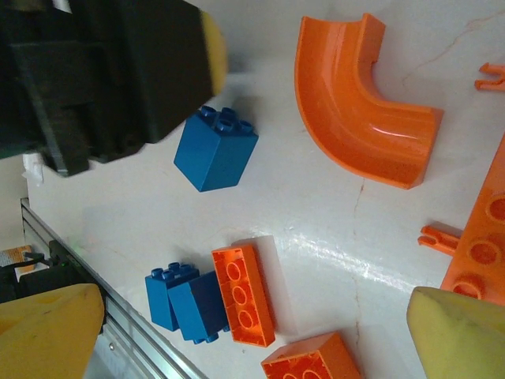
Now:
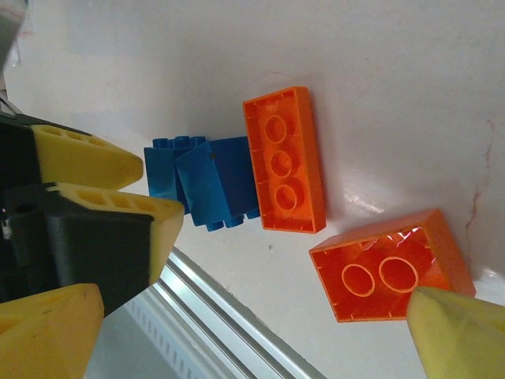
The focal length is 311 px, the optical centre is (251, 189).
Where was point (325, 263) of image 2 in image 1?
[271, 372]
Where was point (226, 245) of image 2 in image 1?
[212, 348]
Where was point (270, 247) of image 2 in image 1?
[243, 351]
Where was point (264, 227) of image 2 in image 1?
[234, 340]
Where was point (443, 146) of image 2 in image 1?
[333, 290]
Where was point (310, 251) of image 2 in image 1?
[261, 363]
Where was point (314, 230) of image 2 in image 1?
[265, 345]
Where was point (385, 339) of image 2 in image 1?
out of view
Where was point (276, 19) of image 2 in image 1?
[229, 195]
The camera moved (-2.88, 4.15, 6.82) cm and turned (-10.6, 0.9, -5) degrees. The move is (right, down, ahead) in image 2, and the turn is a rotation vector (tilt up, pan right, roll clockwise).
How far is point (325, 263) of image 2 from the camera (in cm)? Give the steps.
Match in image 1: (271, 372)
Lens distortion: small
With the camera's turn undone = (271, 372) rotated by (10.6, -0.9, 5) degrees = (252, 302)
Parallax in x = 252 - 325 = -73 px
Pixels from centre = 252 - 251 = 1 px
Depth = (focal length * move right - pixels from centre * move ahead) / parallax = (311 * (-2.88) - 1 * 6.82) / (-73) = (-895.68 - 6.82) / (-73) = -902.5 / (-73) = 12.4 cm
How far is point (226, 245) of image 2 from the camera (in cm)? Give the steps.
Match in image 1: (212, 348)
Lens distortion: small
With the camera's turn undone = (212, 348) rotated by (10.6, -0.9, 5) degrees = (200, 278)
Parallax in y = 278 - 245 = 33 px
Pixels from centre = 278 - 189 = 89 px
Depth = (focal length * move down - pixels from centre * move ahead) / parallax = (311 * 4.15 - 89 * 6.82) / 33 = (1290.65 - 606.98) / 33 = 683.67 / 33 = 20.7 cm
